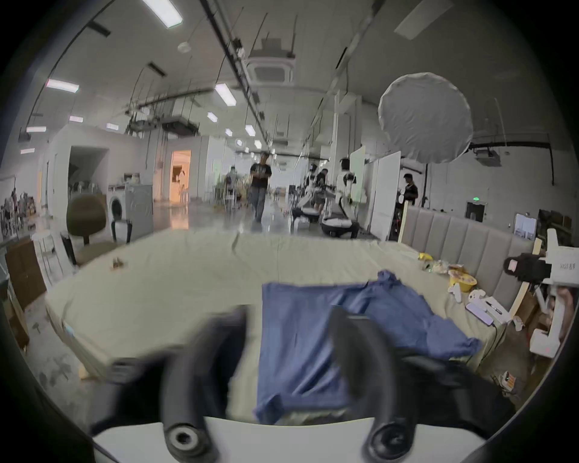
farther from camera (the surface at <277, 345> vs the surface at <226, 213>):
The surface at <226, 213>.
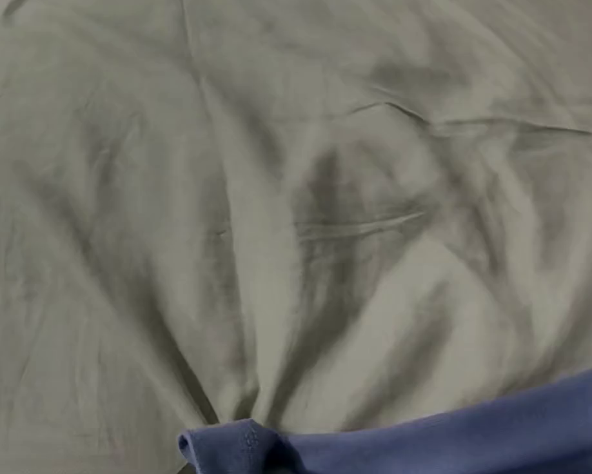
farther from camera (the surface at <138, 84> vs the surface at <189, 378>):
The surface at <138, 84>.
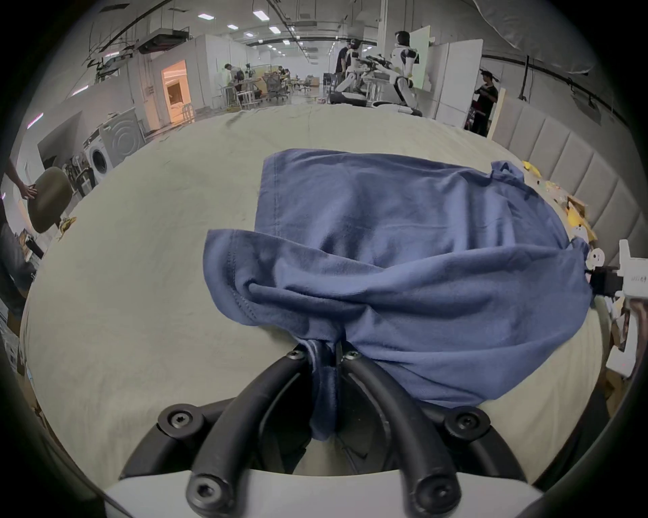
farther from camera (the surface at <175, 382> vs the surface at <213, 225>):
The surface at <213, 225>.
